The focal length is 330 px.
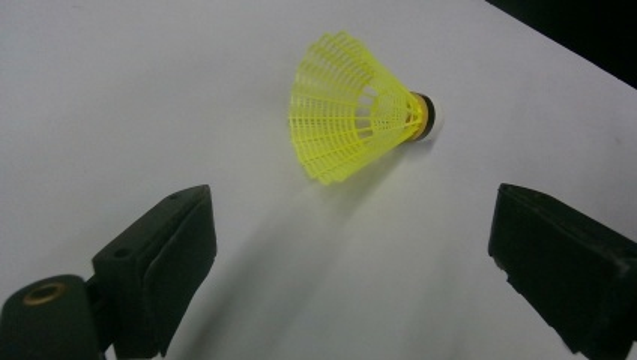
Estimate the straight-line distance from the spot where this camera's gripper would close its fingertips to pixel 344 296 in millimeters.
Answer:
49

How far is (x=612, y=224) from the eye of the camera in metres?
0.194

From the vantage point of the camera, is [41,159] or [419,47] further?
[419,47]

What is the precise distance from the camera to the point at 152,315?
0.213ft

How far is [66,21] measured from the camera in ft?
0.581

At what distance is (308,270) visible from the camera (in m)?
0.140

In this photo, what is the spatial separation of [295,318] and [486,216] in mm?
116

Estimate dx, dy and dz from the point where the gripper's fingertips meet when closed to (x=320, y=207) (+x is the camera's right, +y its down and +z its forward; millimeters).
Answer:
(-9, 6, 43)

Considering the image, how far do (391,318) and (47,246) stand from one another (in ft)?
0.454

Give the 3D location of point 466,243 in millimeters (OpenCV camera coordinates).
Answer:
(75, 32, 165)

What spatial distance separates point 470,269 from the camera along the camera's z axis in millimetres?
158

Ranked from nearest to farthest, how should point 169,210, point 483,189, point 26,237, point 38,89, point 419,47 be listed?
point 169,210 < point 26,237 < point 38,89 < point 483,189 < point 419,47

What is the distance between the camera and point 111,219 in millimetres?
132

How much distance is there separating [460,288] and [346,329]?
6.0cm

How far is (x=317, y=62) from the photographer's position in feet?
0.512

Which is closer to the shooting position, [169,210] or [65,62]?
[169,210]

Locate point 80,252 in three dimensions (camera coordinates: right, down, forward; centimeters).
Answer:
(-9.1, 2.8, 12.3)

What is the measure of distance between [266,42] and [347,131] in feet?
0.279

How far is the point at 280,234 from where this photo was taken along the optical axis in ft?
0.476

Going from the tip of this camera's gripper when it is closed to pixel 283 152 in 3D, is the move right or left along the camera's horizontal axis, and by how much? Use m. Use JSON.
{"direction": "left", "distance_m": 0.028}

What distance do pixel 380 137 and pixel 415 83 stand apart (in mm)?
85

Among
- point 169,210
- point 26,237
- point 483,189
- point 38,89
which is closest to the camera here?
point 169,210

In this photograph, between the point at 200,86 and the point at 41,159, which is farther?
the point at 200,86

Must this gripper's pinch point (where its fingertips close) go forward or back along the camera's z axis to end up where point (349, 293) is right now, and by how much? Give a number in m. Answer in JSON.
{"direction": "forward", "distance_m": 0.025}

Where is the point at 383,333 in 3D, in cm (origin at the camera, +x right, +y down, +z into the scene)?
(2.7, 6.3, 13.4)

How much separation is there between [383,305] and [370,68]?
103mm

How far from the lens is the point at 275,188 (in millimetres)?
156
